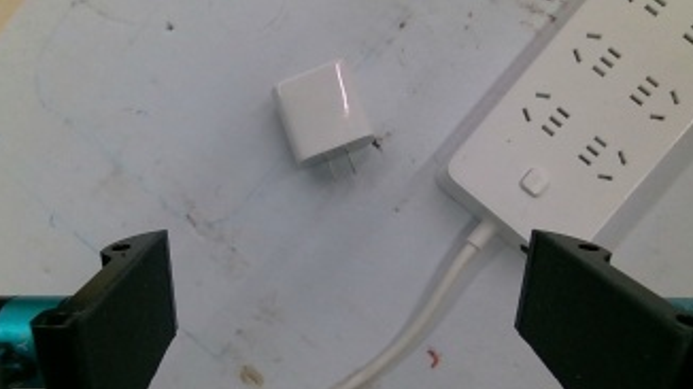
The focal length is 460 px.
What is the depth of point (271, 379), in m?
0.288
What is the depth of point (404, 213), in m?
0.283
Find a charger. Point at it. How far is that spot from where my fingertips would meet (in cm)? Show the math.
Where the fingertips would meet: pixel (345, 283), depth ≈ 11.4 cm
Charger: pixel (326, 113), depth ≈ 25.9 cm
Ahead = object depth − fingertip depth = 25.9 − 11.4 = 14.5 cm
Right of the fingertips ≈ 0.2 cm
Down from the fingertips ≈ -8.6 cm
Straight-line distance = √(ahead² + right² + down²) = √(14.5² + 0.2² + (-8.6)²) = 16.9 cm
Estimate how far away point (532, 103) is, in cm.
25.0
